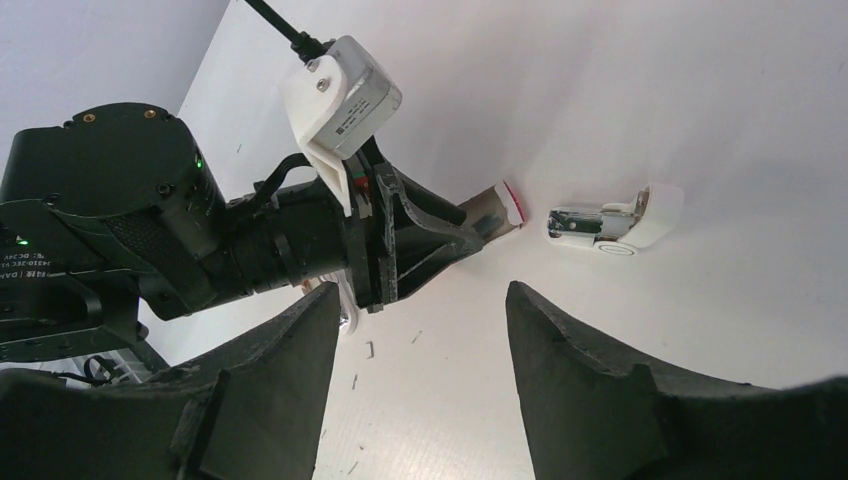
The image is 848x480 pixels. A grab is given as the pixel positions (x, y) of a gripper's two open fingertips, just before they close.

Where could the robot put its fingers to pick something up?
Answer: [[634, 266], [653, 173]]

